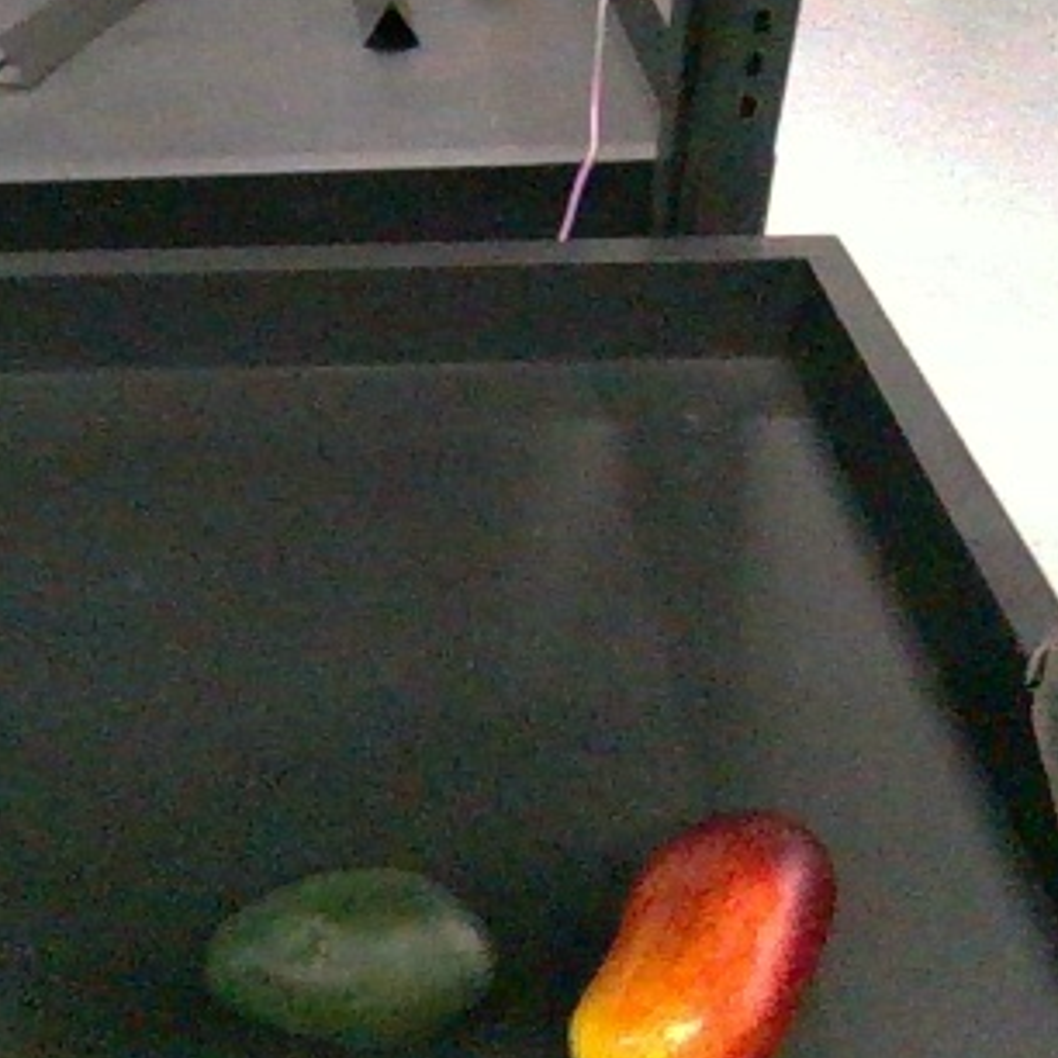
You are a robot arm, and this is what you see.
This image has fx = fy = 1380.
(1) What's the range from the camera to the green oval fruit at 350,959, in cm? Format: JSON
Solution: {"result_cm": 46.5}
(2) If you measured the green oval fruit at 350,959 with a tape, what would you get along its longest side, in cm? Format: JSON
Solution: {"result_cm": 10.2}
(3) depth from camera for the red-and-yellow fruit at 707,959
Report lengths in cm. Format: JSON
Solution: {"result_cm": 45.3}
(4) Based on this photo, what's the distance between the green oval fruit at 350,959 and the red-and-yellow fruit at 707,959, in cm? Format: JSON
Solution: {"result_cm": 11.8}
